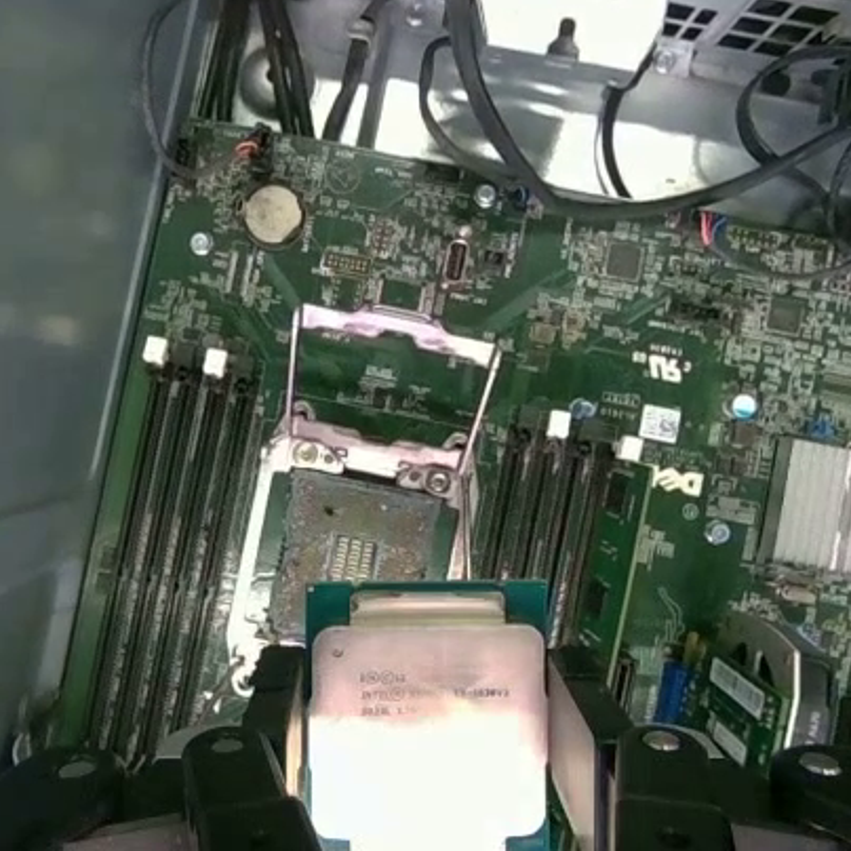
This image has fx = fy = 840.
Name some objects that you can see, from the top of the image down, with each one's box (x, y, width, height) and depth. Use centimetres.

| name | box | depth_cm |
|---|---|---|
| black cable | [417, 36, 93, 147] | 28.7 |
| black cable | [596, 86, 36, 114] | 30.1 |
| black RAM slot | [91, 364, 103, 384] | 28.9 |
| black RAM slot | [141, 375, 116, 375] | 28.8 |
| black RAM slot | [118, 377, 109, 386] | 28.9 |
| black RAM slot | [474, 423, 61, 156] | 28.5 |
| black RAM slot | [550, 423, 65, 219] | 28.1 |

